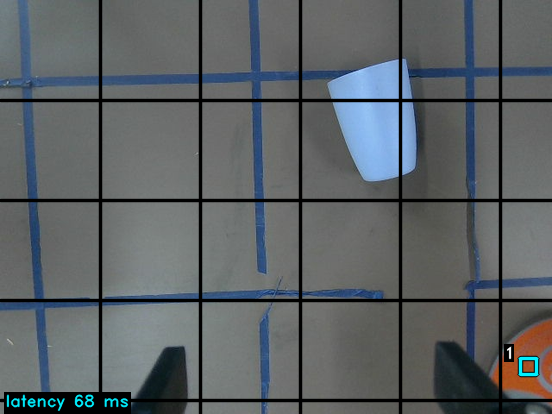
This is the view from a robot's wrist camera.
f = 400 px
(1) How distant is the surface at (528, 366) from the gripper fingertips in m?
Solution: 0.373
